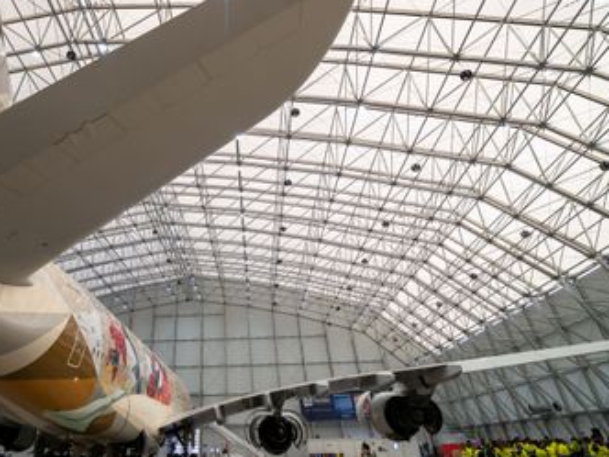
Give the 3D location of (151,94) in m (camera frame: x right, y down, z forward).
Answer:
(-1.18, -1.03, 3.44)

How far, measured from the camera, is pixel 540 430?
128ft

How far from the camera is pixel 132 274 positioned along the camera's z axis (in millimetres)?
42202

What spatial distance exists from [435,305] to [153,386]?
2755cm

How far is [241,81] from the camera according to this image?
360 centimetres

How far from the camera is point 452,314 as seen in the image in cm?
4037

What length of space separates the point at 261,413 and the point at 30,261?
548 inches

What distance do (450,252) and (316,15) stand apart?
31.7 m

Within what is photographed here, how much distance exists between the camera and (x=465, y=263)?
112 ft

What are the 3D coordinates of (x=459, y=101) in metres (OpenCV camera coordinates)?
(6.76, -5.84, 22.80)

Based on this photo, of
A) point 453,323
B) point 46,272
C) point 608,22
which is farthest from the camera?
point 453,323

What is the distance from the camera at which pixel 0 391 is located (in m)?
7.47

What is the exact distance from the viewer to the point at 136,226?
32.4m

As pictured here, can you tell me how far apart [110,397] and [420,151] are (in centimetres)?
1944

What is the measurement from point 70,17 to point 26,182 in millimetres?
17613

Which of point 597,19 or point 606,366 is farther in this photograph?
point 606,366

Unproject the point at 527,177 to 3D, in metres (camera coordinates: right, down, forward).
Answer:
(10.53, -2.70, 25.70)

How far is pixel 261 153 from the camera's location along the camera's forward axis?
2687 centimetres

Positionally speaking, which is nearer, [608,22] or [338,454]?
[608,22]

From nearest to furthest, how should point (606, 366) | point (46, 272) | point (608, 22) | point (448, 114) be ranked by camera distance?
1. point (46, 272)
2. point (608, 22)
3. point (448, 114)
4. point (606, 366)

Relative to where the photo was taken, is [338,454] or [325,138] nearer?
[325,138]

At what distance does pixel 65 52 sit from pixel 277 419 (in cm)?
1707

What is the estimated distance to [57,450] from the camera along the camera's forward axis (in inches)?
708
